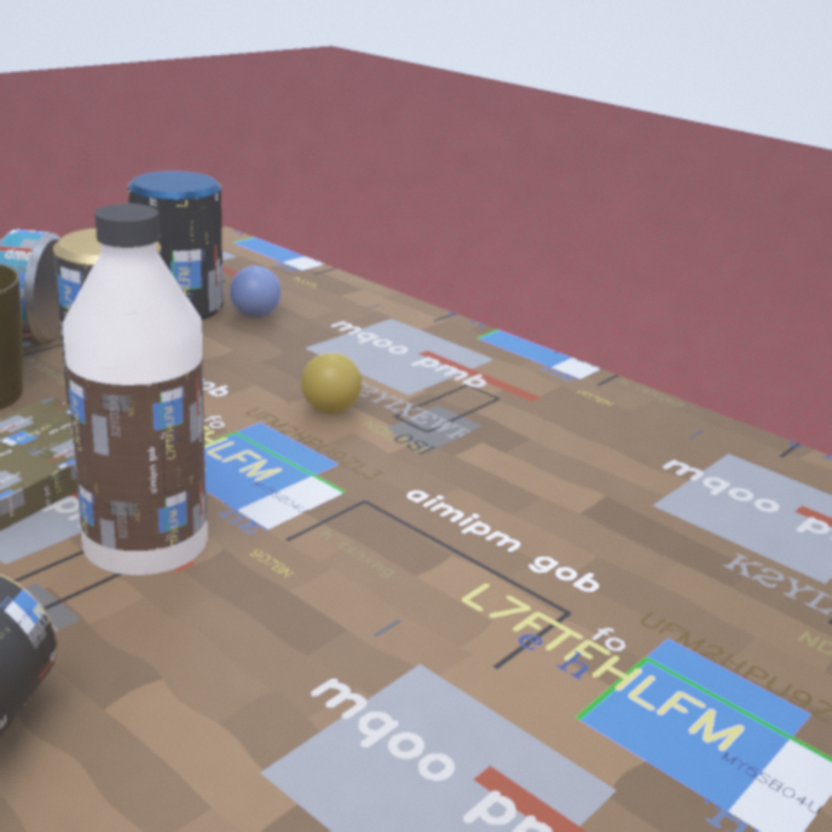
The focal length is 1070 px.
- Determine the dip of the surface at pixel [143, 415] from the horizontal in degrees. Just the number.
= 90
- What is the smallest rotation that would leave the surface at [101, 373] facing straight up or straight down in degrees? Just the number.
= 90
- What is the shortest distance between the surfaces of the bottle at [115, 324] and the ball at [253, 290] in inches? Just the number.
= 11
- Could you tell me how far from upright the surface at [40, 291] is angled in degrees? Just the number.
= 0
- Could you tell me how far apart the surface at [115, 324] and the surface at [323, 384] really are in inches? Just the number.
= 9
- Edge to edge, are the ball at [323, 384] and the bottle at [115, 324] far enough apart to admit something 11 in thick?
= No.
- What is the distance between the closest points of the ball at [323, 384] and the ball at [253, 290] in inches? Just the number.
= 6
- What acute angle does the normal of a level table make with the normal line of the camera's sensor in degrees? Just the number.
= 63
